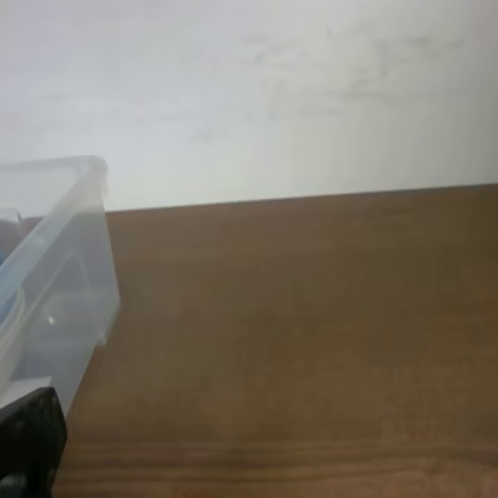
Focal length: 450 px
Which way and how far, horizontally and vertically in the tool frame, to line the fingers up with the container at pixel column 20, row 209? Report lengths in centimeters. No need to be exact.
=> 23 centimetres to the left and 6 centimetres down
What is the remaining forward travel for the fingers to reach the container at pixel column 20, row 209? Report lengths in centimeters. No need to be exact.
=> 30 centimetres
